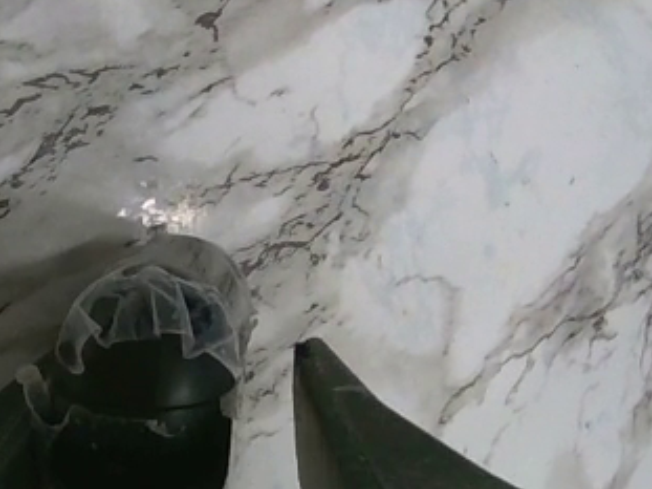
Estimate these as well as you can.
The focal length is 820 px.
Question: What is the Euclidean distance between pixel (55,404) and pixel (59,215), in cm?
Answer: Around 4 centimeters

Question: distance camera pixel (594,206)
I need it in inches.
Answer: Around 10 inches

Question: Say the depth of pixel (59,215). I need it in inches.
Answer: Around 6 inches

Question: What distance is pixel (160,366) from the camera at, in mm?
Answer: Around 117 millimeters

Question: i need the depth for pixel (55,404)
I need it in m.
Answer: Around 0.11 meters

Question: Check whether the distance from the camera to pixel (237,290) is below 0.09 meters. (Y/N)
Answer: N

